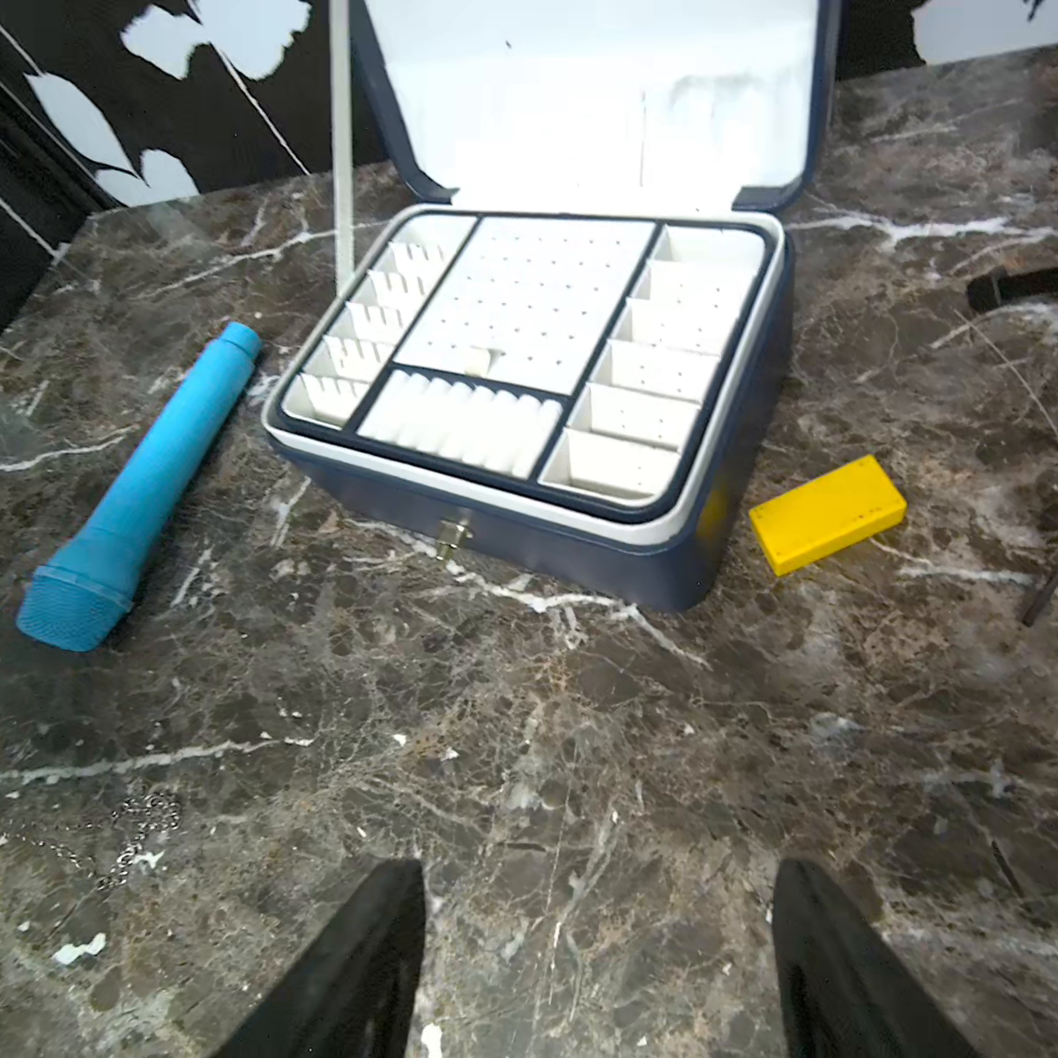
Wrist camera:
Query: Which object has less sideways clearance from the picture's left border, the small yellow block at x=846, y=504 or the blue cylinder at x=82, y=585?
Result: the blue cylinder
Query: Should a rope on the small yellow block at x=846, y=504 be pulled rightwards to centre it in the frame?
Result: no
Query: If this image were displayed normally, would the blue cylinder at x=82, y=585 show up on the right or left half?
Result: left
